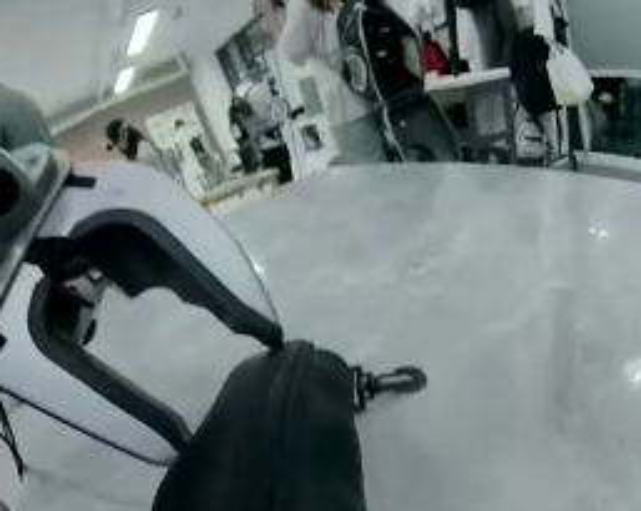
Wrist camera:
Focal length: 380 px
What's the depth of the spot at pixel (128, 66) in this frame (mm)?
4758mm
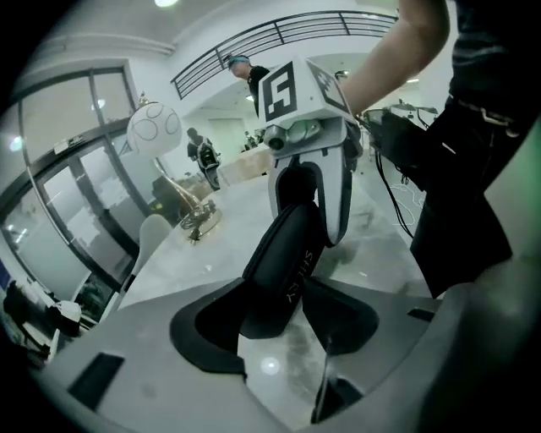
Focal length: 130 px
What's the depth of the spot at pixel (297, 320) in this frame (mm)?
124mm
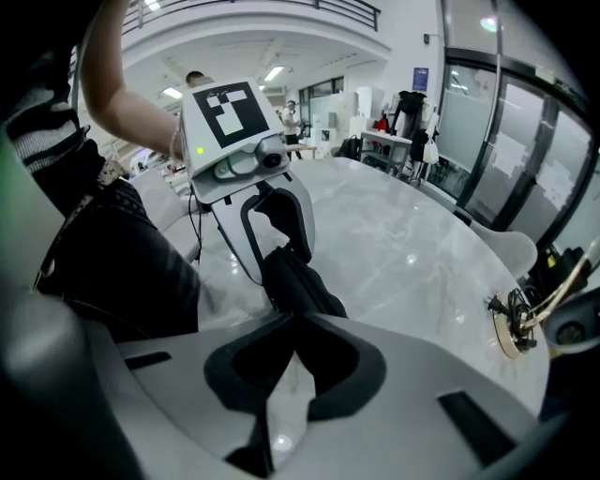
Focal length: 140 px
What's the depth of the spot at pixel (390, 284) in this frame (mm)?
188mm
